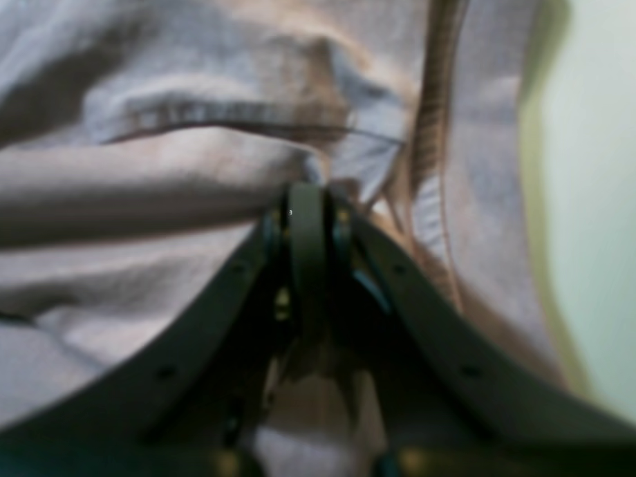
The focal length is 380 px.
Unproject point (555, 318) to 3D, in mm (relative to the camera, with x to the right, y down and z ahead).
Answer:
(78, 26, 122)

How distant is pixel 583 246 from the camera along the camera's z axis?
12.4 centimetres

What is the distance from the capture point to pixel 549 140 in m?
0.13

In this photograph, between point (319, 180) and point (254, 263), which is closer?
point (254, 263)

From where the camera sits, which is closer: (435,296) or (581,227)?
(435,296)

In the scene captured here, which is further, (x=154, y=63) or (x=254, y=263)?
(x=154, y=63)

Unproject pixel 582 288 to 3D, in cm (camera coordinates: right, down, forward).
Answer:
(8.7, 1.7, 12.3)

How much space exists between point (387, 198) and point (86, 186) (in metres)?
0.09

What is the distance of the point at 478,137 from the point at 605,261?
0.194 ft

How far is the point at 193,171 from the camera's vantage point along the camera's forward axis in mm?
111

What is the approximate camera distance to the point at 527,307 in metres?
0.12

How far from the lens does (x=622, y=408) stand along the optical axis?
11.9cm

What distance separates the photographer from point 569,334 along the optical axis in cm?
12.3

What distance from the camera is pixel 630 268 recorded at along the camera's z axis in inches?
4.80

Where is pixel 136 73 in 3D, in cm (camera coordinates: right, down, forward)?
(-5.6, -5.1, 11.8)

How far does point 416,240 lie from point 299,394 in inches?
2.34

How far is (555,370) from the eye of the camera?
12.1cm

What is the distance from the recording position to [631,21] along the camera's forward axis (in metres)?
0.13

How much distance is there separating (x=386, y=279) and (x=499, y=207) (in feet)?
0.20

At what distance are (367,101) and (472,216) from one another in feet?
0.16

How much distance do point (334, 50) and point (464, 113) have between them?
45 millimetres
